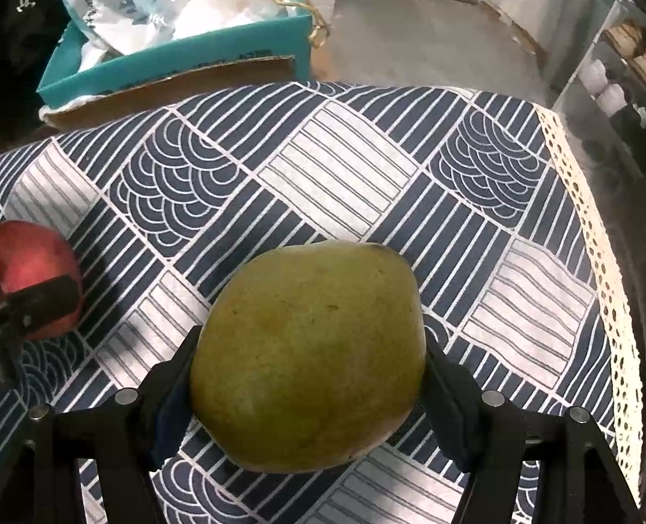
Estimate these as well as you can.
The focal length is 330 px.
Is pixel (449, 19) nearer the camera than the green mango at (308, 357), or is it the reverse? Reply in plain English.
Looks like the green mango at (308, 357).
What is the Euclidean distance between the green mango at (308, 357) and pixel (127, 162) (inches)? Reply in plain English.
Roughly 7.0 inches in a straight line.
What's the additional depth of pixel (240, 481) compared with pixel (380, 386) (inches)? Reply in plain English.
2.1 inches farther.
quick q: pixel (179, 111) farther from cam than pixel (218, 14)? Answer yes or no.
No.
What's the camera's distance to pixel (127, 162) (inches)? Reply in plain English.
Depth: 6.9 inches.
